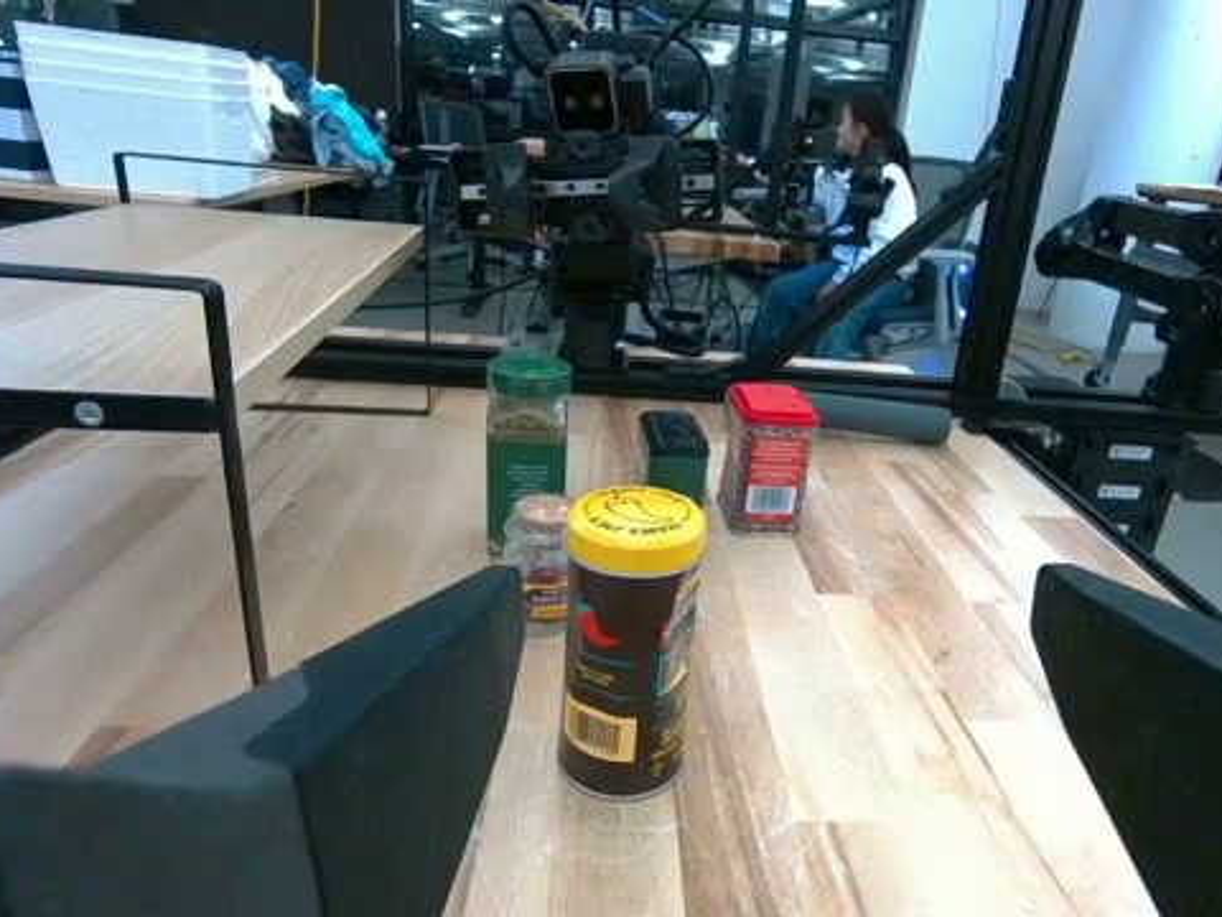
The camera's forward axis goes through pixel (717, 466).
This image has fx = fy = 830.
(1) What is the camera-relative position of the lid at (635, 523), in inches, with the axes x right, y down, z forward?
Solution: -1.1, 0.8, 11.1
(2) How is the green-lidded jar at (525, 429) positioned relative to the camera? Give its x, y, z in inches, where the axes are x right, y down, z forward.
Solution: -4.0, -0.8, 17.3
